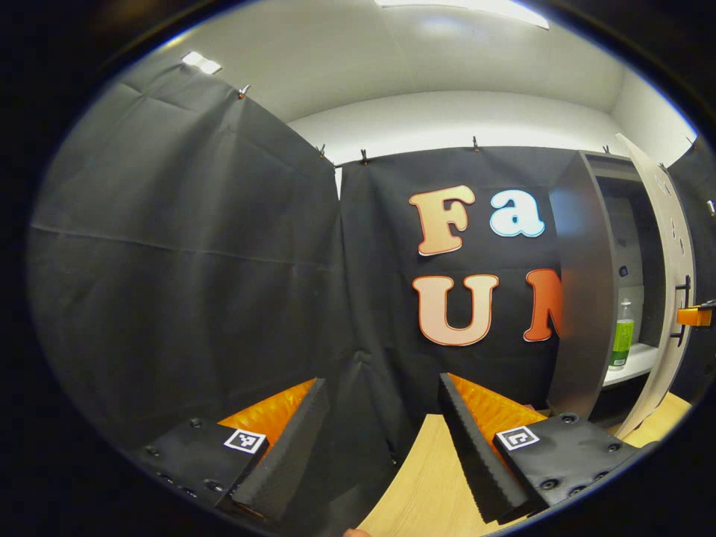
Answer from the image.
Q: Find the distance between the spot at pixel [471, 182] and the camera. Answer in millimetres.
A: roughly 946 mm
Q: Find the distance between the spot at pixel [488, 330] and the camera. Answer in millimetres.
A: roughly 827 mm
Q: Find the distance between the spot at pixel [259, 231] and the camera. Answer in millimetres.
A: roughly 654 mm
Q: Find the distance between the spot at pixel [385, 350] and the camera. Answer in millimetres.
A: roughly 1016 mm
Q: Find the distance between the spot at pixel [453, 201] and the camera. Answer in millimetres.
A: roughly 968 mm
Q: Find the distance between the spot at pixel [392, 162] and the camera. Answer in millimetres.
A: roughly 1141 mm
